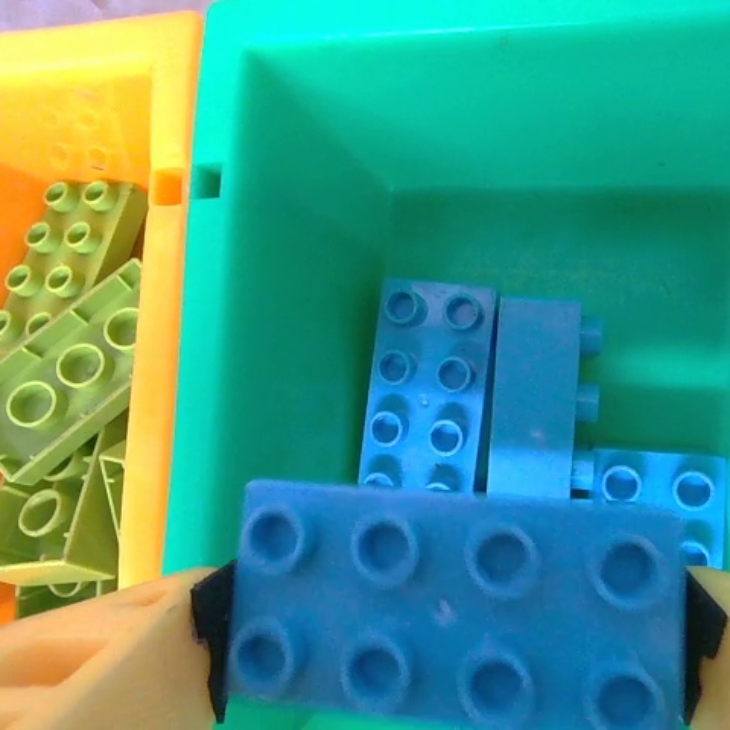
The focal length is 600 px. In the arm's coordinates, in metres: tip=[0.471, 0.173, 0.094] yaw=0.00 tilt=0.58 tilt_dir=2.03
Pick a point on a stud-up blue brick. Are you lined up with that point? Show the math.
Stud-up blue brick: at (466, 609)
Going straight down, the gripper lands at: (451, 597)
Offset right in the image: about 0.006 m
Offset up in the image: about 0.003 m
Image right, in the arm's axes = (cos(yaw), sin(yaw)) = (cos(0.00), sin(0.00)) = (1.000, 0.000)
Image up, in the arm's axes = (-sin(yaw), cos(yaw)) = (0.000, 1.000)
Move = offset right * image right + offset up * image up = 0.006 * (1.000, 0.000) + 0.003 * (0.000, 1.000) = (0.006, 0.003) m
Target = tip + move = (0.471, 0.173) + (0.006, 0.003) = (0.477, 0.176) m
Length of the move = sqrt(0.006^2 + 0.003^2) = 0.007 m
Lined up (within 0.02 m)? 0.007 < 0.02, so yes
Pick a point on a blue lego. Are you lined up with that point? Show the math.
Blue lego: at (540, 399)
Going straight down, the gripper lands at: (451, 597)
Offset right in the image: about 0.008 m
Offset up in the image: about 0.031 m
Image right, in the arm's axes = (cos(yaw), sin(yaw)) = (cos(0.00), sin(0.00)) = (1.000, 0.000)
Image up, in the arm's axes = (-sin(yaw), cos(yaw)) = (0.000, 1.000)
Move = offset right * image right + offset up * image up = 0.008 * (1.000, 0.000) + 0.031 * (0.000, 1.000) = (0.008, 0.031) m
Target = tip + move = (0.471, 0.173) + (0.008, 0.031) = (0.479, 0.204) m
Length of the move = sqrt(0.008^2 + 0.031^2) = 0.032 m
Lined up (within 0.02 m)? 0.032 >= 0.02, so no
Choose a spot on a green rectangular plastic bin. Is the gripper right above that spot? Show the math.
Green rectangular plastic bin: at (701, 168)
Going straight down, the gripper lands at: (451, 597)
Offset right in the image: about 0.046 m
Offset up in the image: about 0.087 m
Image right, in the arm's axes = (cos(yaw), sin(yaw)) = (cos(0.00), sin(0.00)) = (1.000, 0.000)
Image up, in the arm's axes = (-sin(yaw), cos(yaw)) = (0.000, 1.000)
Move = offset right * image right + offset up * image up = 0.046 * (1.000, 0.000) + 0.087 * (0.000, 1.000) = (0.046, 0.087) m
Target = tip + move = (0.471, 0.173) + (0.046, 0.087) = (0.517, 0.260) m
Length of the move = sqrt(0.046^2 + 0.087^2) = 0.098 m
Lined up (within 0.02 m)? 0.098 >= 0.02, so no
